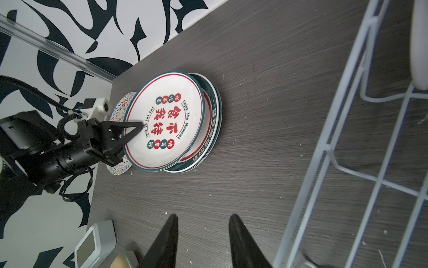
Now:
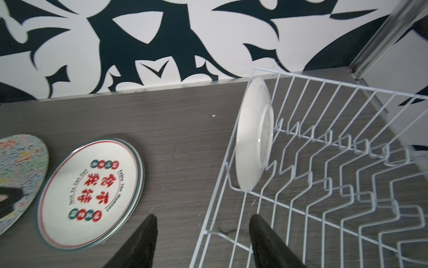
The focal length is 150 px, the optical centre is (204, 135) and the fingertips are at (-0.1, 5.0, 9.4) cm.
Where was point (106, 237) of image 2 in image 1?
[181, 159]
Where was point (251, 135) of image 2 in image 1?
out of view
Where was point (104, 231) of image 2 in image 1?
[179, 155]
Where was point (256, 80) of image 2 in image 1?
out of view
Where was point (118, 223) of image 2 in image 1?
[190, 147]
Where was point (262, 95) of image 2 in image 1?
out of view
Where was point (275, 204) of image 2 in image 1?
out of view
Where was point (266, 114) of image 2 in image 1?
out of view
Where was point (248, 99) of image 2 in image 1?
out of view
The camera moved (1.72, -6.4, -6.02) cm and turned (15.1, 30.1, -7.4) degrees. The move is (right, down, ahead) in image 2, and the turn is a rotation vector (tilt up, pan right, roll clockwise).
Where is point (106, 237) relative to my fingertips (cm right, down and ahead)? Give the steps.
In image 1: (181, 159)
Lens distortion: small, but non-square pixels can throw off triangulation
Depth by eye ≈ 25.8 cm
Right of the camera ≈ -16.9 cm
Down from the camera ≈ 16.4 cm
From the fingertips = (right, down, depth) − fingertips = (-16.9, 16.4, 25.8) − (-0.1, 5.0, 9.4) = (-16.8, 11.4, 16.4) cm
Would the fingertips close on that exact spot? no
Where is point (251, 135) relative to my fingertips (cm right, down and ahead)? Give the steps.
In image 1: out of view, so can't triangulate
Depth by eye ≈ 19.7 cm
Right of the camera = (x − centre x) × depth / focal length = (251 − 204) × 19.7 / 150 = 6.2 cm
Down from the camera = (y − centre y) × depth / focal length = (135 − 135) × 19.7 / 150 = 0.0 cm
From the fingertips = (right, down, depth) − fingertips = (6.2, 0.0, 19.7) − (-0.1, 5.0, 9.4) = (6.3, -5.0, 10.3) cm
Would the fingertips close on that exact spot? no
